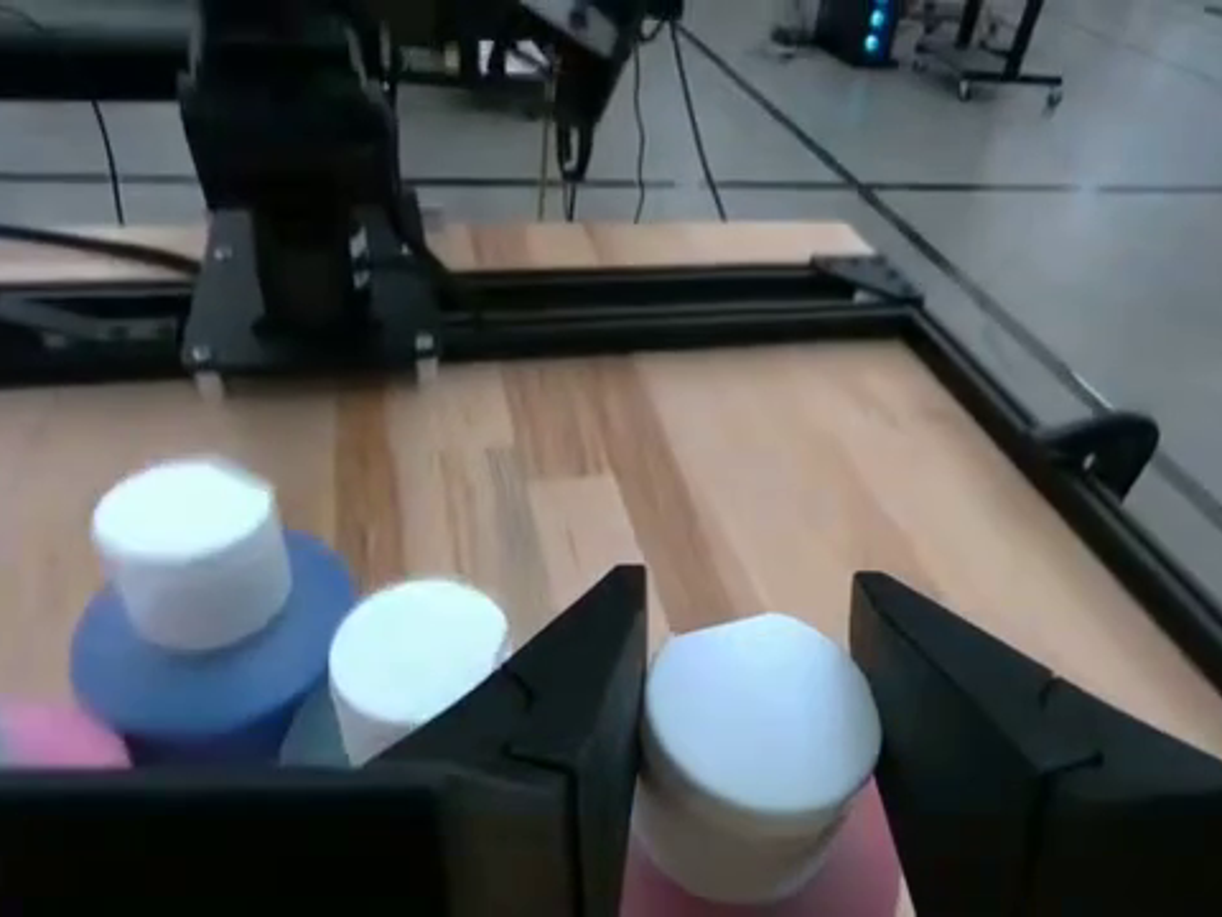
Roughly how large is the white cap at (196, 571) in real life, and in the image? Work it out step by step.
True size: about 3.5 cm
Endpoints: (169, 462), (215, 647)
Apparent size = sqrt((215 - 169)^2 + (647 - 462)^2) = 191 px
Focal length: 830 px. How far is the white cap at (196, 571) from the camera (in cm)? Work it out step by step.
Depth = focal length * true size / apparent size = 830 * 3.5 / 191 = 15.2 cm
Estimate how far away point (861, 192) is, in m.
3.32
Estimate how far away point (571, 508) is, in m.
0.39
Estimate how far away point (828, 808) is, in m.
0.08
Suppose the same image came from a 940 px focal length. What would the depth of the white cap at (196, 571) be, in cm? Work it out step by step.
Depth = focal length * true size / apparent size = 940 * 3.5 / 191 = 17.2 cm
